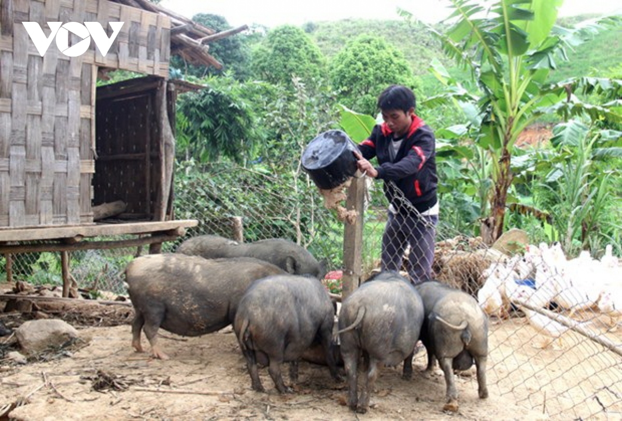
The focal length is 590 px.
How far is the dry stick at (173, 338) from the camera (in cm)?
532.8
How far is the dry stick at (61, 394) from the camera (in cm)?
383.3
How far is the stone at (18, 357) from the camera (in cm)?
457.8
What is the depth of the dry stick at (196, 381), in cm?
413.7
